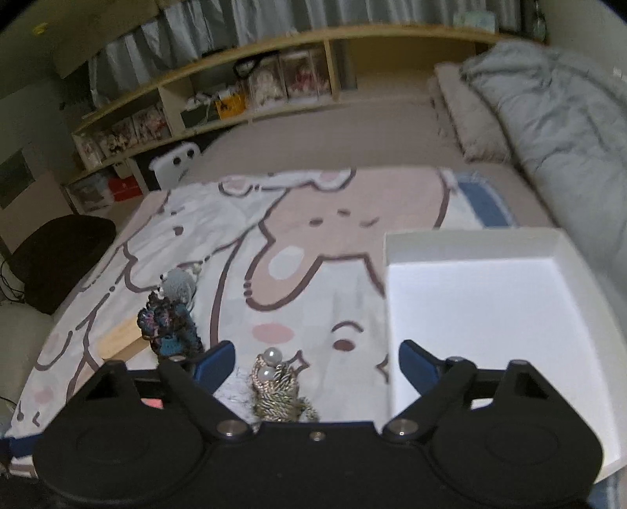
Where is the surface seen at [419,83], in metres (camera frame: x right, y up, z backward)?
(0.431, 0.819, -1.023)

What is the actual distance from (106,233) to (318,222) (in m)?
1.027

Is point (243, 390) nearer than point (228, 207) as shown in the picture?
Yes

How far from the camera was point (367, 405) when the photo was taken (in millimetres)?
257

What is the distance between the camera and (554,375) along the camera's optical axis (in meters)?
0.222

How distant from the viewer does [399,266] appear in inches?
14.50

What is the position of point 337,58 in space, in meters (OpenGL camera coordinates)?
(0.076, 0.923, -1.011)

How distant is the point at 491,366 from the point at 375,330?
137 mm

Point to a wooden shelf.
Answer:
[274, 78]

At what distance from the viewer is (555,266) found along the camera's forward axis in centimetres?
32.1

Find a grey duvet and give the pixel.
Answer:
(557, 118)

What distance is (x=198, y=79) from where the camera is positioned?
42.87 inches

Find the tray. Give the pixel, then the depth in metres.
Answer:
[490,298], 0.311 metres

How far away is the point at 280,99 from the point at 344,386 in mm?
1114

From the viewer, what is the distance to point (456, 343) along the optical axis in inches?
11.03

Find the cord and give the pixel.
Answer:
(278, 388)

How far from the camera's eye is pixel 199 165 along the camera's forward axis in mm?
782

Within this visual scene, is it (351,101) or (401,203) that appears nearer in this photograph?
(401,203)

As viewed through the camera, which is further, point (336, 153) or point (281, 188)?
point (336, 153)

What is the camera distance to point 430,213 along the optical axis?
0.436 m

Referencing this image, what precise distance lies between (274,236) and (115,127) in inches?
57.20
